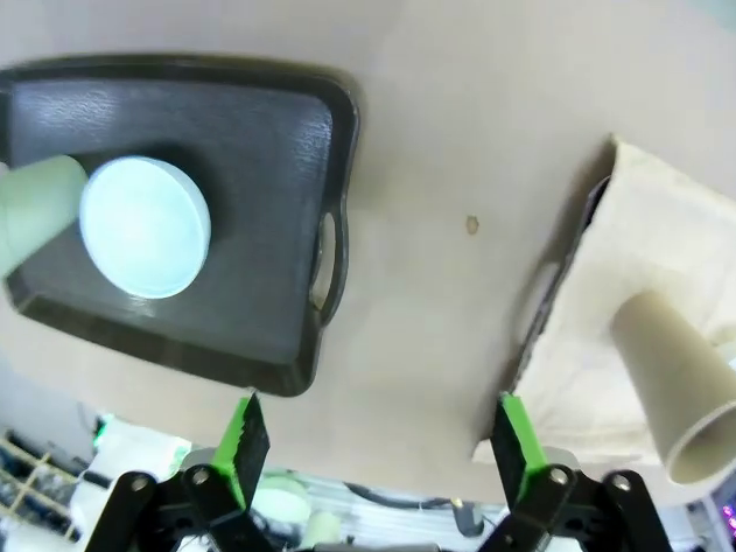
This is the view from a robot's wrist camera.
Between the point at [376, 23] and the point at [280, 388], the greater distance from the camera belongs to the point at [280, 388].
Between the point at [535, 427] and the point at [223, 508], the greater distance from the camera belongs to the point at [535, 427].
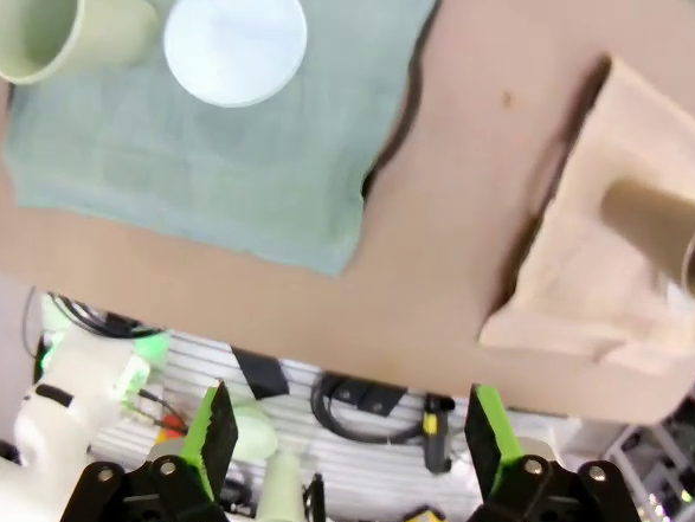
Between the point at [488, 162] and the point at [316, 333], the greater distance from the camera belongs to the point at [316, 333].
